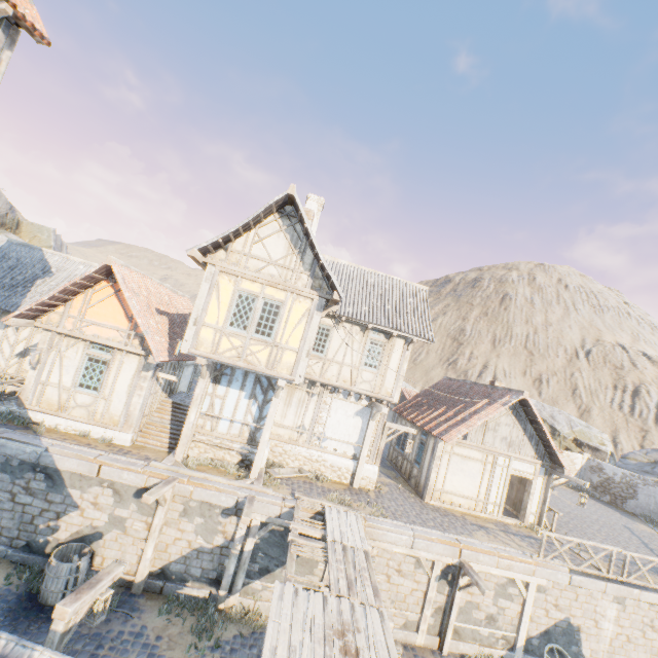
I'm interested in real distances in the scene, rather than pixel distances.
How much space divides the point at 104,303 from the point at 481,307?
80538mm

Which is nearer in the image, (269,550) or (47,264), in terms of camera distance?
(269,550)

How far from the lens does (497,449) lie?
50.5 ft

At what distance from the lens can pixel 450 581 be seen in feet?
37.2

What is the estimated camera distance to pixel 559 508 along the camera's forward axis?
2070 cm

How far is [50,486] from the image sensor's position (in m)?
10.0

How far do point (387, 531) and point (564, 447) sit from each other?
29464 millimetres

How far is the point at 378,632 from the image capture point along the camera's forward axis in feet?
20.7

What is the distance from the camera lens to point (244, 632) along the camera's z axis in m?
9.60

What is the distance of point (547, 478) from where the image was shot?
1573 cm

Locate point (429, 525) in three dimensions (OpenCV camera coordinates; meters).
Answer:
(3.81, 7.49, 12.51)

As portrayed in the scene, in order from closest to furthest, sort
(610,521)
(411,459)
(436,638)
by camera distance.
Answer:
(436,638), (411,459), (610,521)

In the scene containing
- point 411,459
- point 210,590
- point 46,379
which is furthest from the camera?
point 411,459

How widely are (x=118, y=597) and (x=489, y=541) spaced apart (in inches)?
498

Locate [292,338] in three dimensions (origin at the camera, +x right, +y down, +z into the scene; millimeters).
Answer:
(-1239, 332, 11172)

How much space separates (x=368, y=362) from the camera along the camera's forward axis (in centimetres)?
1459

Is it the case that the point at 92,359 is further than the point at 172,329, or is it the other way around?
the point at 172,329

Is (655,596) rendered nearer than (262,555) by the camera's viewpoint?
No

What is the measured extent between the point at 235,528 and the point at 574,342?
248 ft

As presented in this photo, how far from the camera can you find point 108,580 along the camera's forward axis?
6.12 m

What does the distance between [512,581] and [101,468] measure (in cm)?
1431

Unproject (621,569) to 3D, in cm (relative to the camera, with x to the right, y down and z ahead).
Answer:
(1211, 994, 1362)

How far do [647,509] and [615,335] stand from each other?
58.5 meters
